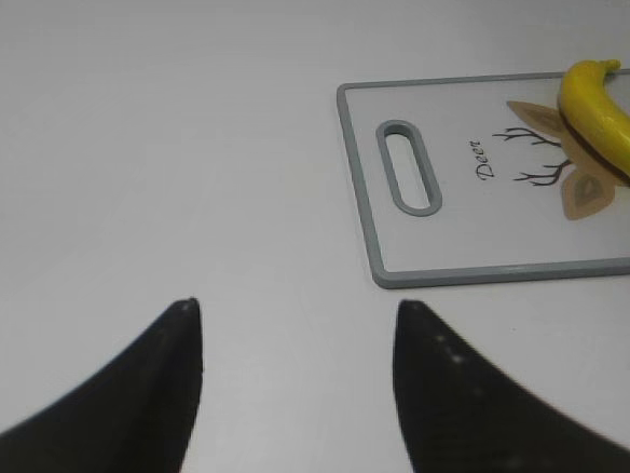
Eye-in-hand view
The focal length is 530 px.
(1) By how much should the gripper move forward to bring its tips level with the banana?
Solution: Around 0.346 m forward.
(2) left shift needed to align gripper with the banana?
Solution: no
